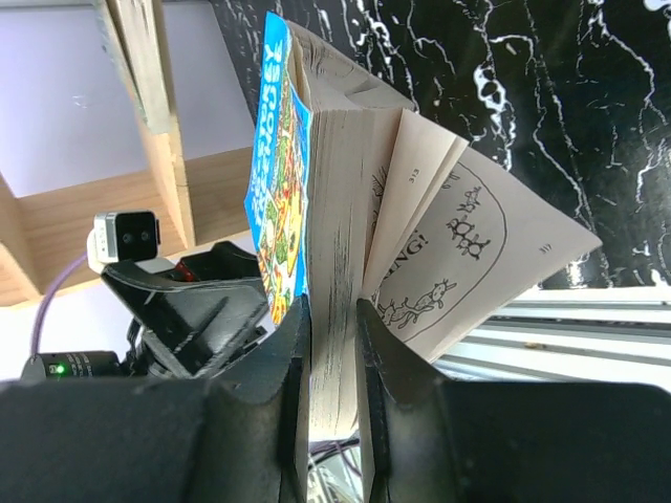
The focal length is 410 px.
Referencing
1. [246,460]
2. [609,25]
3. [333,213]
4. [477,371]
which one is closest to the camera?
[246,460]

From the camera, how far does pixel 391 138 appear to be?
0.519 ft

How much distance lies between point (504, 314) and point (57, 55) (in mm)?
856

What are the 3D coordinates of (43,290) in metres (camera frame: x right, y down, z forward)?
(-0.403, 0.047, 0.552)

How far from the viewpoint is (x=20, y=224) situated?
23.26 inches

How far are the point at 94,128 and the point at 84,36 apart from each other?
0.169 metres

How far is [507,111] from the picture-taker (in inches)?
13.23

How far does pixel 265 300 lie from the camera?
248 mm

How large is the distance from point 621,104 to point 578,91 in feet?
0.100

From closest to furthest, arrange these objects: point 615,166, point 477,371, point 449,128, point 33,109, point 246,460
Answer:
point 246,460
point 615,166
point 449,128
point 477,371
point 33,109

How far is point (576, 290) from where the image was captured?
1.108 ft

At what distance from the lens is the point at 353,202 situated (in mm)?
136

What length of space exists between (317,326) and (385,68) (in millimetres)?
383

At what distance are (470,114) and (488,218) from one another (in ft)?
0.784

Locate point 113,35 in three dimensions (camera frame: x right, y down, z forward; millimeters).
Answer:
(-230, -225, 413)

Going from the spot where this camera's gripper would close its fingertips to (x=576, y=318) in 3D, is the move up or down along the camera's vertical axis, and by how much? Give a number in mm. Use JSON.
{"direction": "down", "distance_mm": 34}

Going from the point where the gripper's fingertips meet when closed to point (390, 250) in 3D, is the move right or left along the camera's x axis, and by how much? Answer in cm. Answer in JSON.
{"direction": "right", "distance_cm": 2.0}

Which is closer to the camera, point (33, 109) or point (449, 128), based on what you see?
point (449, 128)

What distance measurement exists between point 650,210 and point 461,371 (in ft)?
0.972

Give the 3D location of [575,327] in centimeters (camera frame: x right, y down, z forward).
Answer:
(20.3, 6.2, 35.1)

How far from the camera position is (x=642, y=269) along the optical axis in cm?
28.8

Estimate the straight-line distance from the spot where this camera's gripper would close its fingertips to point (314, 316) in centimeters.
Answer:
1.2

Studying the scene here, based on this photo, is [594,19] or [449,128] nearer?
[594,19]

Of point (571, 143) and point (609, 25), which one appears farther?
point (571, 143)

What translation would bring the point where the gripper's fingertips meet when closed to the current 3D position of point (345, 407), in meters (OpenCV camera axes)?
(0.004, 0.039, 0.009)

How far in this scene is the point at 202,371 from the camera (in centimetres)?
25.7

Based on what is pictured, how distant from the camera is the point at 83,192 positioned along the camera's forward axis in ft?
2.194
